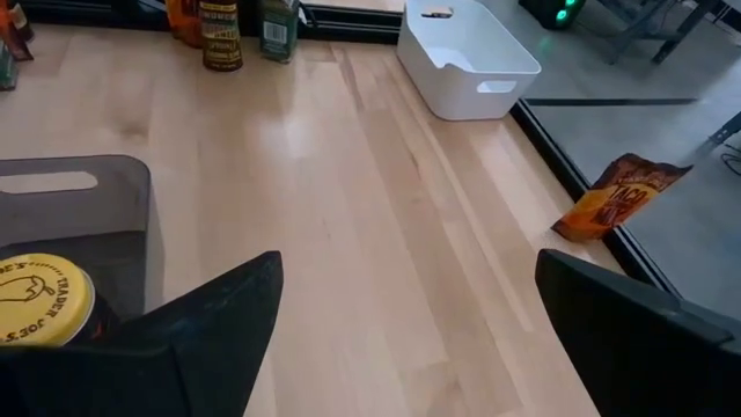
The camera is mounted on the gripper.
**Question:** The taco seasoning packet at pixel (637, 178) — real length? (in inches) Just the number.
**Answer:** 4.5

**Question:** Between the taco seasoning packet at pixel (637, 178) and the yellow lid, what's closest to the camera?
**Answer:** yellow lid

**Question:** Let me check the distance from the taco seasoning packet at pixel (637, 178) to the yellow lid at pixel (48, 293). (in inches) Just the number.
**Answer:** 17.6

